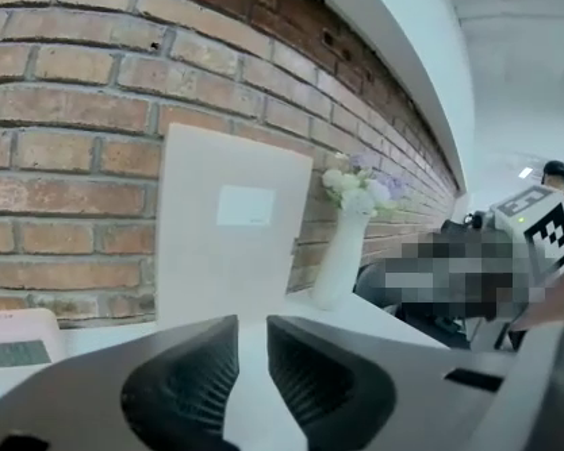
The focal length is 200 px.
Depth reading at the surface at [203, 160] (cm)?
Around 22.8 centimeters
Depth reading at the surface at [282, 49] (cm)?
Around 31.6 centimeters
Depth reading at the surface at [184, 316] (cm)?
Around 27.6 centimeters
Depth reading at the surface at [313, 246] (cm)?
Around 52.7 centimeters
